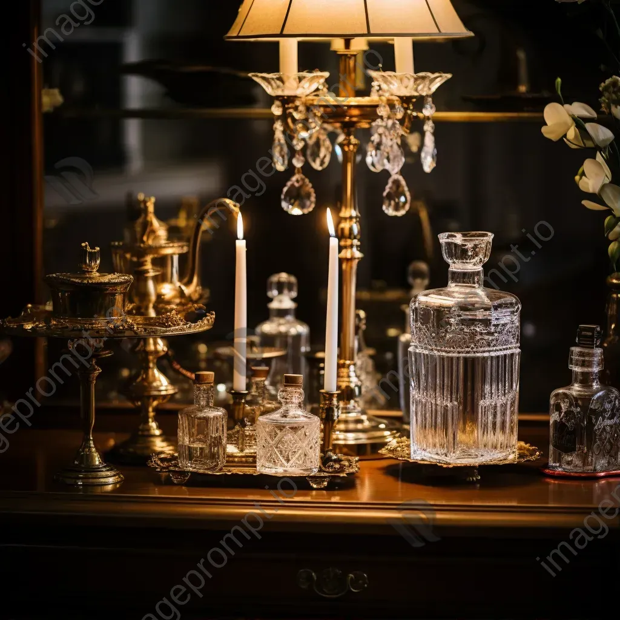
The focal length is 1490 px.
What's the distance from my viewpoint to the lit candle located at (332,312)? Reply in plain English.
Answer:
1.61 meters or so.
What gripper opening do I need for the clear glass bottle located at (465,361)? Reply in plain English.
Answer:
Maybe 0.12 meters.
What would you say the width of the brass teapot is? Reply in plain English.
Answer:
Best guess: 0.17 meters.
Could you tell me how long the ornate brass tray located at (313,481) is in the real world? Reply in plain English.
Answer:
It measures roughly 0.23 meters.
